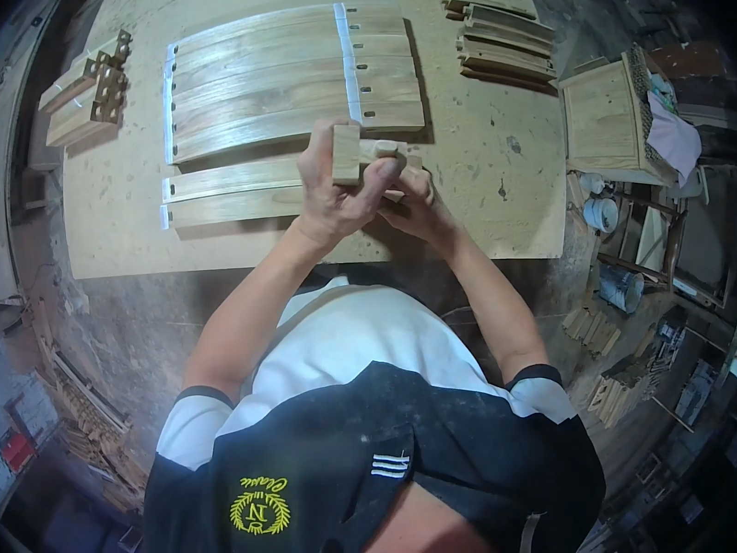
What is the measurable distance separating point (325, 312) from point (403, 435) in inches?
7.45

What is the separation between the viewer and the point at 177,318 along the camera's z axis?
4.352ft

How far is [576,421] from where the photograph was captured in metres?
0.229

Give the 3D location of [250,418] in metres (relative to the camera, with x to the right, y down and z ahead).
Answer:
(-0.101, 0.123, 0.208)

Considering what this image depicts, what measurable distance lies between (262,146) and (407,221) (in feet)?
0.937

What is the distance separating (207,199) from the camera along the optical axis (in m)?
0.401

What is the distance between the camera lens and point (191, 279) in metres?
1.246

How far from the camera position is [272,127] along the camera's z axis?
39.4 cm

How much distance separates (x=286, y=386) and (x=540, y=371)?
312mm

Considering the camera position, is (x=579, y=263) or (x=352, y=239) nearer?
(x=352, y=239)

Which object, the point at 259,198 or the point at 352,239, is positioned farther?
the point at 352,239

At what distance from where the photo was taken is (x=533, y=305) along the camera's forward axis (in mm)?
1471

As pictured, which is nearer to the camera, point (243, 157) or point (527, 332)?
point (527, 332)

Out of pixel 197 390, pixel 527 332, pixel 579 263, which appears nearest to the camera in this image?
pixel 197 390

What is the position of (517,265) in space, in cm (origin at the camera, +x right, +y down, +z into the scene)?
(76.4, -5.6, 130.8)

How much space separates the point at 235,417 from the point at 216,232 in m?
0.364

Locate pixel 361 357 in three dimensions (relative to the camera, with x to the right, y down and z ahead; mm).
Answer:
(-6, 80, 275)

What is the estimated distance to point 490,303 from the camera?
1.198 feet

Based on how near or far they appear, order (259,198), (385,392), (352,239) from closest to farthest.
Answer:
(385,392)
(259,198)
(352,239)

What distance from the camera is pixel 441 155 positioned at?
1.527ft

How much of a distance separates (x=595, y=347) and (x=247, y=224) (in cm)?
212.6

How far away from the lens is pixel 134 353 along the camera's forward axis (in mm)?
1374

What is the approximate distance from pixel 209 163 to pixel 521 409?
58.4cm
